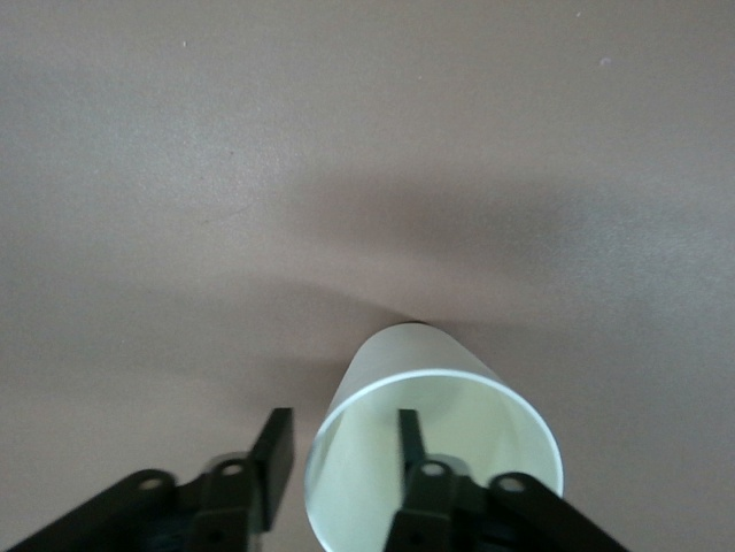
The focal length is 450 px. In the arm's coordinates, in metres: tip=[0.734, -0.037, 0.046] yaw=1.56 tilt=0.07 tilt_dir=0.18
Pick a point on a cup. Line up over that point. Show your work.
Cup: at (411, 367)
Going straight down, the gripper lands at: (344, 430)
Error right in the image ≈ 0.023 m
Error up in the image ≈ 0.041 m
Image right, in the arm's axes = (cos(yaw), sin(yaw)) = (cos(1.56), sin(1.56)) = (0.011, 1.000)
Image up, in the arm's axes = (-sin(yaw), cos(yaw)) = (-1.000, 0.011)
Move = error right × image right + error up × image up = 0.023 × (0.011, 1.000) + 0.041 × (-1.000, 0.011) = (-0.041, 0.023) m
Goal = tip + move = (0.734, -0.037) + (-0.041, 0.023) = (0.693, -0.014) m
Distance to move = √((-0.041)² + 0.023²) = 0.047 m
Lined up to begin with (within 0.02 m)? 0.047 ≥ 0.02, so no
